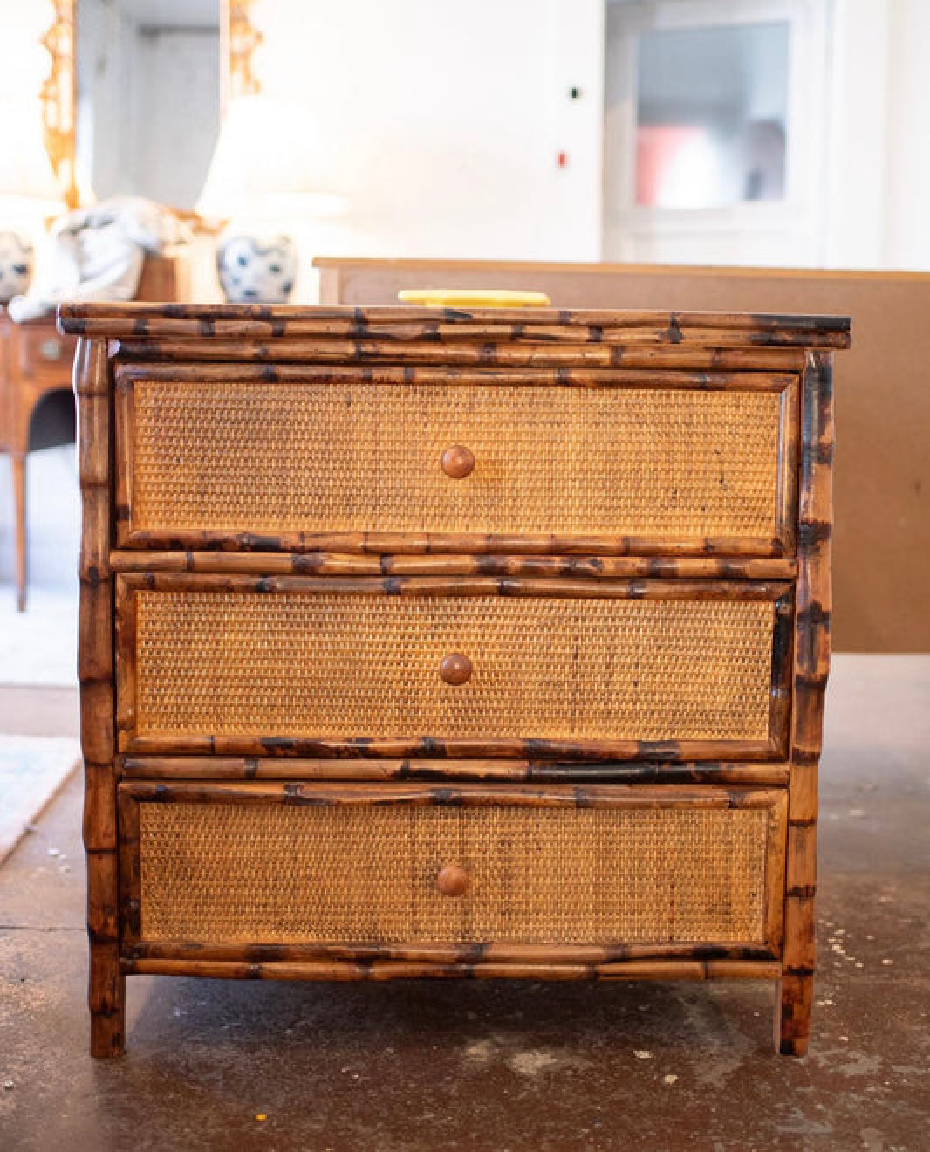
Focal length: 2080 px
**Question:** Does a 0.4 m opening suffice to grasp the tortoise bamboo nightstand across its width?
**Answer:** no

**Question:** What is the real-world size of the yellow object on counter at its longest in m?
**Answer:** 0.18

**Question:** What's the camera depth reading for the tortoise bamboo nightstand in m?
**Answer:** 2.23

